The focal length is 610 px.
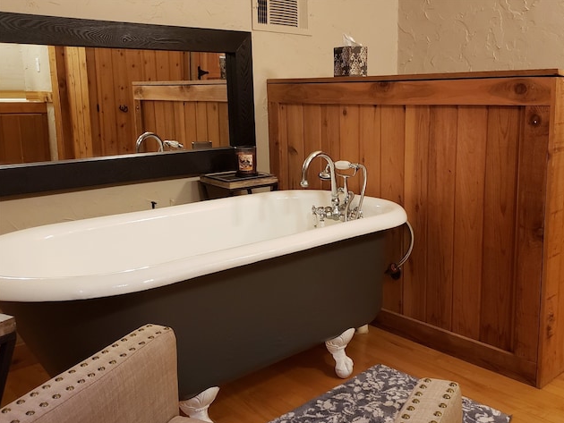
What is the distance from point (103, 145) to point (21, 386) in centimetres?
101

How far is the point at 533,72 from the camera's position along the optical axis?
6.65 feet

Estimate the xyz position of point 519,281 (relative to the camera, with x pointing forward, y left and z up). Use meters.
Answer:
(2.19, -0.86, -0.25)

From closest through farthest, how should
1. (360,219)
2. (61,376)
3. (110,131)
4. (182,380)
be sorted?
1. (61,376)
2. (182,380)
3. (360,219)
4. (110,131)

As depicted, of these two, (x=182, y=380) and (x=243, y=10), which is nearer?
(x=182, y=380)

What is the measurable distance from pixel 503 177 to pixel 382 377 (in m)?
0.86

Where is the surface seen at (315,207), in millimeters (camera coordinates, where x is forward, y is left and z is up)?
(2572, -142, 15)

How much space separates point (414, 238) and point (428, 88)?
0.62 metres

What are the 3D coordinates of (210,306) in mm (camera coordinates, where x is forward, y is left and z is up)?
(1796, 210, -280)

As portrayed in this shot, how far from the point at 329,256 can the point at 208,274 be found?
52 centimetres

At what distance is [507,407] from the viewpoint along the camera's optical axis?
207cm

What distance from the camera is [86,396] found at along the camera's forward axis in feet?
3.59

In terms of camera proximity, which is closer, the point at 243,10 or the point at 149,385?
the point at 149,385

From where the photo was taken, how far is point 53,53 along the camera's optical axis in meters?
2.35

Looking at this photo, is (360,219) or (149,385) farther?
(360,219)

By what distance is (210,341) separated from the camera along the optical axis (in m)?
1.83

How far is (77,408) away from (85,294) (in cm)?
50

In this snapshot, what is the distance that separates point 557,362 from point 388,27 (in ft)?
7.25

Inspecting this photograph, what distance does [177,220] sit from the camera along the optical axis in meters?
2.39

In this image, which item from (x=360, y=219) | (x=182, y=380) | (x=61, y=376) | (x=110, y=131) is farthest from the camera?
(x=110, y=131)

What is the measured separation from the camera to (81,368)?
1.16 meters

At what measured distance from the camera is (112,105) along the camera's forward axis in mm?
2646

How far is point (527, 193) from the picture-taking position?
2.12 m
